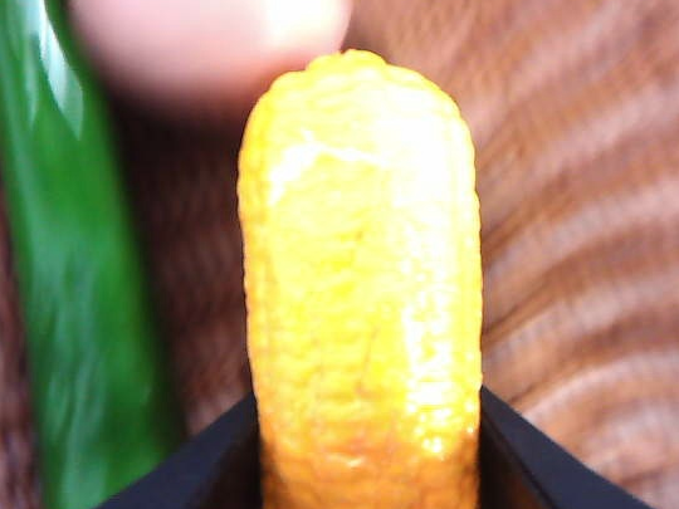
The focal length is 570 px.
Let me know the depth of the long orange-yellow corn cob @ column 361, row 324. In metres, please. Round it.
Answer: About 0.09 m
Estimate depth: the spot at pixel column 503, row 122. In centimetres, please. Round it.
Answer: About 16 cm
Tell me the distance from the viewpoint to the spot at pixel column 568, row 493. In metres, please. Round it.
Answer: About 0.08 m
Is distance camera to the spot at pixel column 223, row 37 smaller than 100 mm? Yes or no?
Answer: No
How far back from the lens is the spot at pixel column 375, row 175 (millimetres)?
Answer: About 90 mm
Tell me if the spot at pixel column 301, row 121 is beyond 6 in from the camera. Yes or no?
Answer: No
